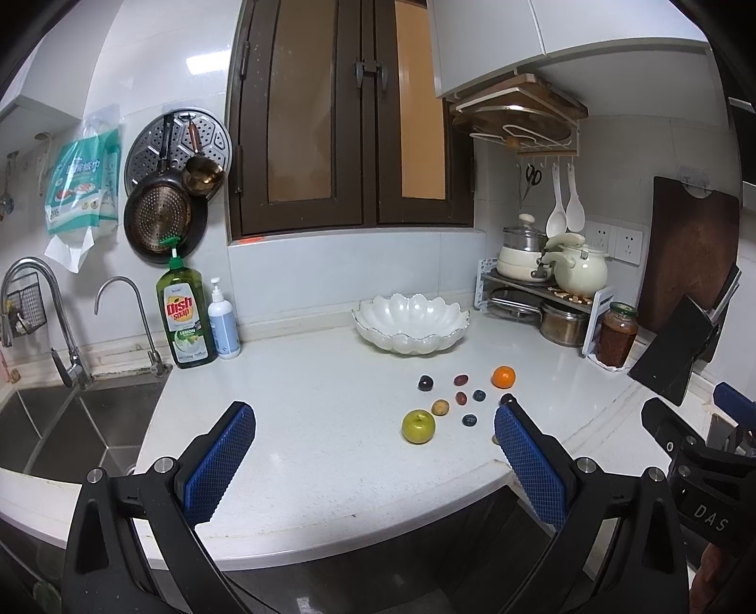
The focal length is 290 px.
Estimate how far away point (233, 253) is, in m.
0.64
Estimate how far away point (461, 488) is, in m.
0.31
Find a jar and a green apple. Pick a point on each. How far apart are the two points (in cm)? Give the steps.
Jar: at (620, 320), depth ≈ 49.8 cm
Green apple: at (418, 425), depth ≈ 37.9 cm
Gap in the image plane ≈ 53.2 cm
Depth gap = 49.8 - 37.9 = 11.9 cm
Distance = sqrt(gap in the image plane^2 + depth gap^2) = sqrt(53.2^2 + 11.9^2) = 54.5 cm
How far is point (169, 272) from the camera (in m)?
0.52
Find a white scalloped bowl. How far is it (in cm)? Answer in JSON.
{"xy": [400, 325], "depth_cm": 78.3}
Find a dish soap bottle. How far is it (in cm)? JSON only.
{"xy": [179, 288], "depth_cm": 51.5}
